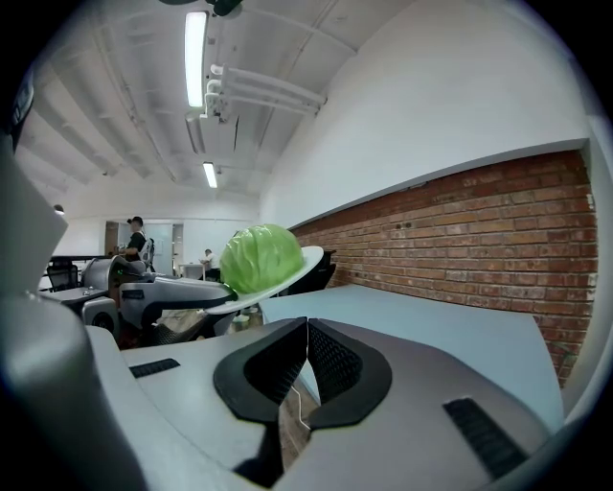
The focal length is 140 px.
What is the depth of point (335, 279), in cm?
141.8
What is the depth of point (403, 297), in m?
0.74
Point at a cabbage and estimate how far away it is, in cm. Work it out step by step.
Position in the image: (261, 256)
Endpoints: (249, 227), (269, 287)
Size in pixels = sqrt((269 - 249)**2 + (287 - 227)**2) = 63 px
Actual size ~ 6.2 cm
Depth = focal length * actual size / size in pixels = 140 * 6.2 / 63 = 13.8 cm
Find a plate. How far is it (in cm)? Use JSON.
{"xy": [235, 306], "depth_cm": 11.5}
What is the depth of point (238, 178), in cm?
356.6
